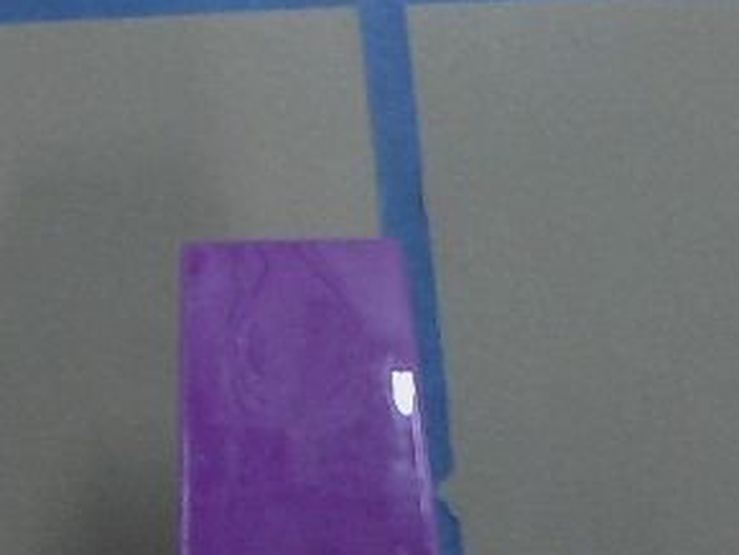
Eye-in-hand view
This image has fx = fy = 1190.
1. Can you tell how far the spot at pixel 735,283 is from the camera?
(1) 0.130m (2) 0.068m (3) 0.249m (4) 0.035m
3
2. Tell me the distance from the viewpoint to the spot at pixel 347,518.
(1) 0.147m (2) 0.098m (3) 0.065m (4) 0.044m
1
3. please estimate depth for the spot at pixel 103,161
(1) 0.229m (2) 0.131m
1
4. From where this photo was taken, how far away is the spot at pixel 159,523?
(1) 0.464m (2) 0.221m (3) 0.978m
2
5. Give me the direct distance from the spot at pixel 103,161 to the spot at pixel 347,518.
(1) 0.109m (2) 0.197m
1
6. What is the distance between the spot at pixel 8,98 and the spot at pixel 686,123, measured point to point?
(1) 0.240m (2) 0.139m
2
